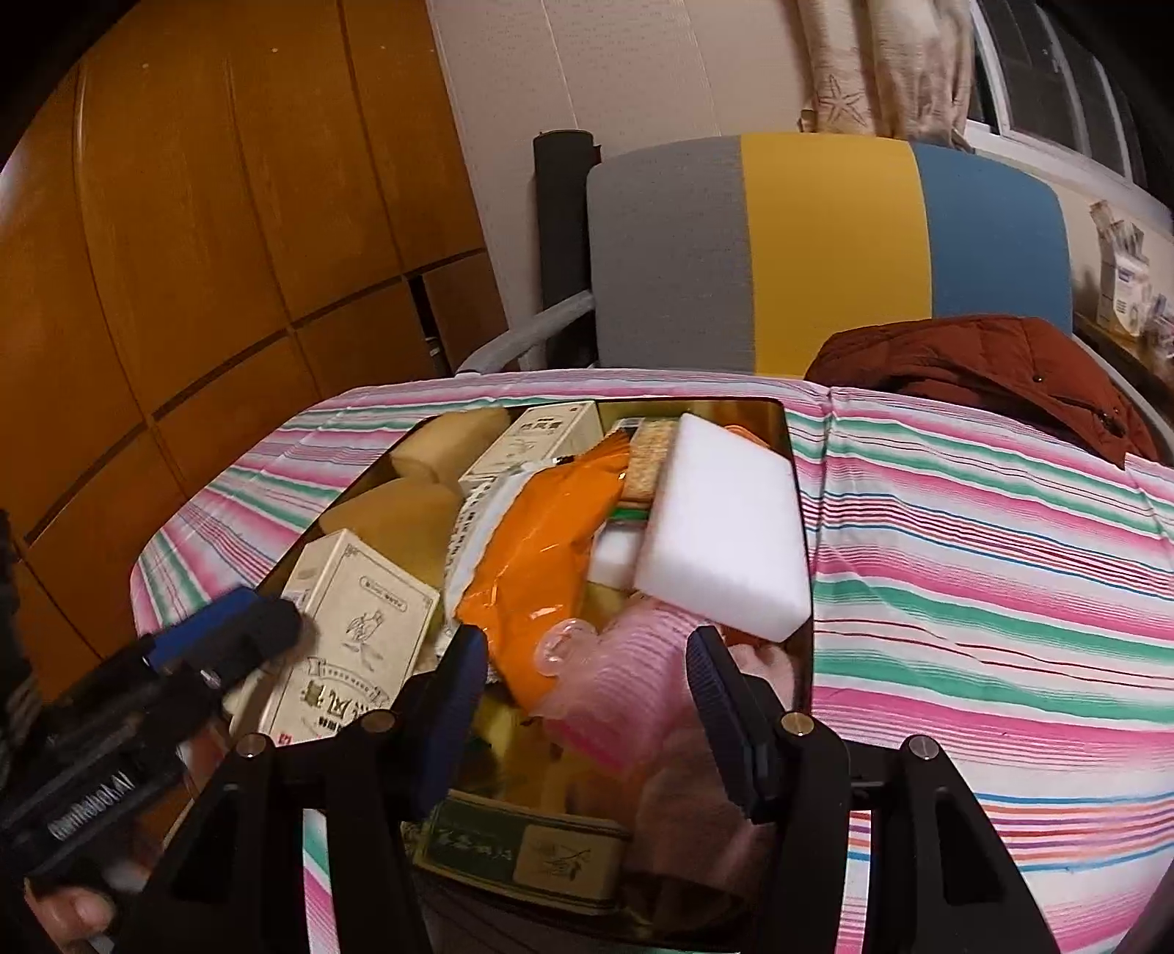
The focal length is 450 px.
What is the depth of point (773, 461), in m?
0.191
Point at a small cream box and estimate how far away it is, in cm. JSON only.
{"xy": [544, 441], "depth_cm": 25.6}
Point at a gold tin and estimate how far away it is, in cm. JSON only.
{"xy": [499, 761], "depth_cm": 16.3}
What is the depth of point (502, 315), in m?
1.408
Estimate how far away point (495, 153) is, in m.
1.045
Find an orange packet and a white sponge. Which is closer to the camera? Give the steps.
Orange packet: pixel (544, 528), depth ~ 16.7 cm
White sponge: pixel (722, 528), depth ~ 14.7 cm
Comparison: 14.7 < 16.7
Closer to the camera: white sponge
